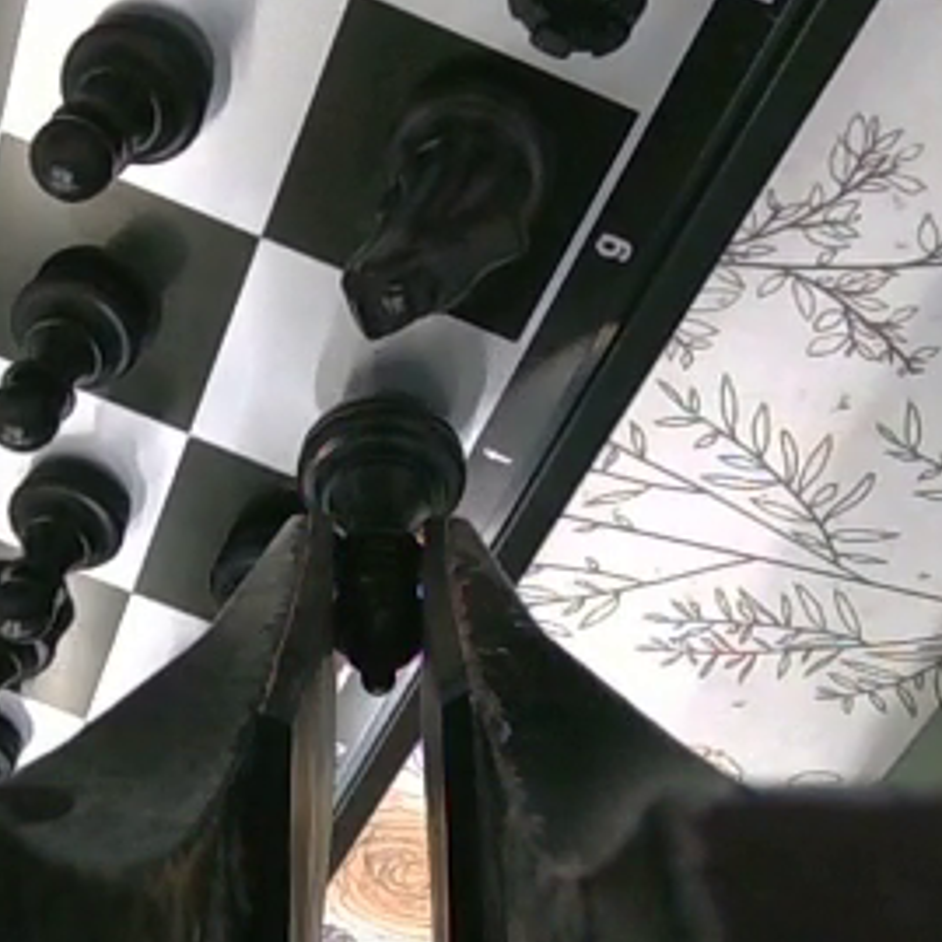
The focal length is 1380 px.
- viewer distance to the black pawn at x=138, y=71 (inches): 5
